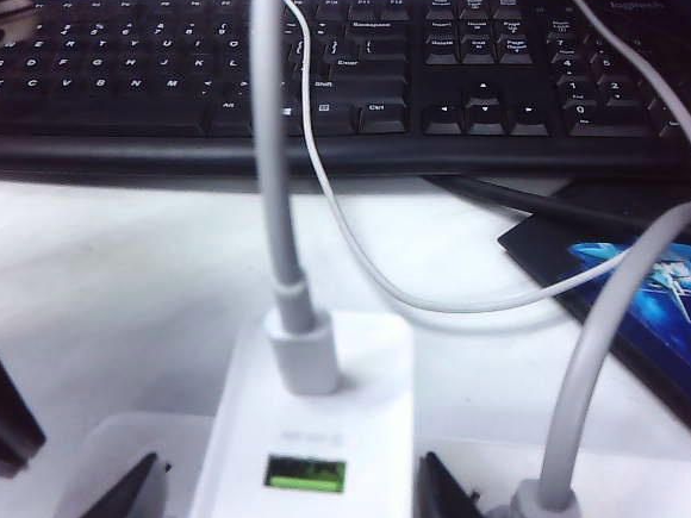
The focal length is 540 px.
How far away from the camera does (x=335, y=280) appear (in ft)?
0.755

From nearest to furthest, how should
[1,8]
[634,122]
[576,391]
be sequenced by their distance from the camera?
1. [576,391]
2. [1,8]
3. [634,122]

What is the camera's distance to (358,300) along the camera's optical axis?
22.3cm

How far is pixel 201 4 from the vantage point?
32.6 cm

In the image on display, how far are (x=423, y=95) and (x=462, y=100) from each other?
0.019 metres

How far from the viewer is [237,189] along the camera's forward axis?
0.883 ft

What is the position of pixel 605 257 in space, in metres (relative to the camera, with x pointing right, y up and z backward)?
(0.104, 0.001, -0.219)

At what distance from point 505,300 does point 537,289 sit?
19mm

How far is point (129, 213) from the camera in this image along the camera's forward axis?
26.1 centimetres

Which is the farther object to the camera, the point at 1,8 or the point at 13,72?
the point at 13,72

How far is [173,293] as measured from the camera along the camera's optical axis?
229 millimetres

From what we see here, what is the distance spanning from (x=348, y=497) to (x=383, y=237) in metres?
0.170

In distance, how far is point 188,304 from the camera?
0.739ft

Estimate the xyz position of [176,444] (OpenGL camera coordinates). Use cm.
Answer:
(-4.9, -5.4, -15.8)

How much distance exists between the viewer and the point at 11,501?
0.579ft

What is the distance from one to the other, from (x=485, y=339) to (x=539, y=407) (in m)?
0.031

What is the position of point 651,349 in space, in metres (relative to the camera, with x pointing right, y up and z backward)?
(0.108, -0.032, -0.193)

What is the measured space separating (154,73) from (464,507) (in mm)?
268

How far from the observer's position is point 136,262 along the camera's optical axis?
24.1cm

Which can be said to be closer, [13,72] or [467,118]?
[467,118]

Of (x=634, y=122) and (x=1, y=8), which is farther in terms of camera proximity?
(x=634, y=122)

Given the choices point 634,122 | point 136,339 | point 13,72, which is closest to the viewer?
point 136,339

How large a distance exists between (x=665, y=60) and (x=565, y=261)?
0.435 feet
